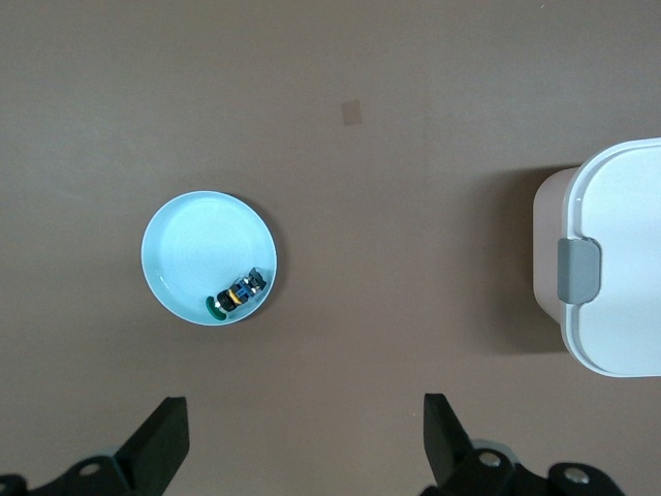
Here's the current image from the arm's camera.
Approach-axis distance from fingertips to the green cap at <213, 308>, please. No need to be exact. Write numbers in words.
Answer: Thirty-seven centimetres
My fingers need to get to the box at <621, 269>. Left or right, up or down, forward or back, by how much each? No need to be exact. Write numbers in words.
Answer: Twenty-nine centimetres right, three centimetres up and twenty-two centimetres forward
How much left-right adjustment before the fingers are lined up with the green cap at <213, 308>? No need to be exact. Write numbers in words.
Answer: Fifteen centimetres left
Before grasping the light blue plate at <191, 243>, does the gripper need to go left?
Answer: Yes
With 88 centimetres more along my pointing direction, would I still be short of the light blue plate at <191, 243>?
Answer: No
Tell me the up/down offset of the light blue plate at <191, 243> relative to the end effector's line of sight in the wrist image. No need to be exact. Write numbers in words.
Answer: Four centimetres up
